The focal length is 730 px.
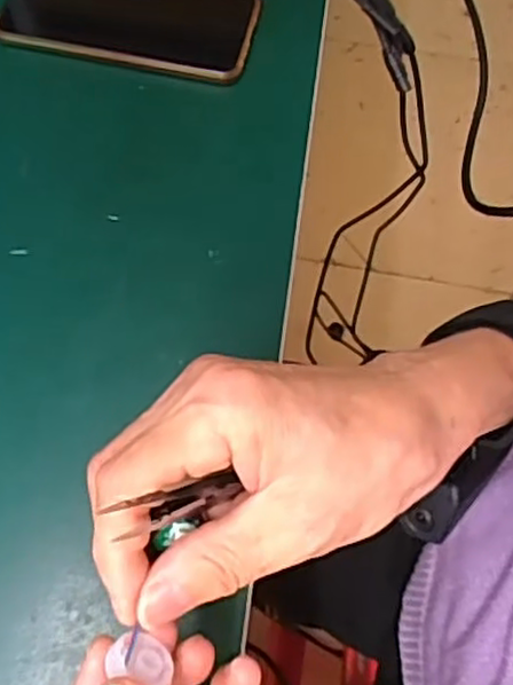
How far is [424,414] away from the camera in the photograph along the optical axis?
25.0cm

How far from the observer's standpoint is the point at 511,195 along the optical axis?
1373mm

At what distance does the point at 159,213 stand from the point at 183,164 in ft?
0.114

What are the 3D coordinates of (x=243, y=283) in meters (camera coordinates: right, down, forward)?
(-0.008, -0.033, 0.385)

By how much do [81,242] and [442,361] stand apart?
0.706 feet

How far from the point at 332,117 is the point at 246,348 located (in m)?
1.216

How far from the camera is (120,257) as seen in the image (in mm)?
394

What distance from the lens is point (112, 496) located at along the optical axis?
8.89 inches

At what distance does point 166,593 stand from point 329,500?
58mm

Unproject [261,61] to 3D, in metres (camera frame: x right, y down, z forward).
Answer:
(0.003, -0.179, 0.442)

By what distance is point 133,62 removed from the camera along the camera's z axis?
1.423 ft

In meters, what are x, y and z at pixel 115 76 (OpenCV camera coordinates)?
(-0.091, -0.171, 0.441)

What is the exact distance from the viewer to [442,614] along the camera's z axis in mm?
425

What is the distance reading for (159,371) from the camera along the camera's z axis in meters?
0.373

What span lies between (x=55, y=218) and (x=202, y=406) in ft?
0.722

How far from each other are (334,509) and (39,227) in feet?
0.811

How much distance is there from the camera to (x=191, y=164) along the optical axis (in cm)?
41.3

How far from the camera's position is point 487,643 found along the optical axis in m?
0.386
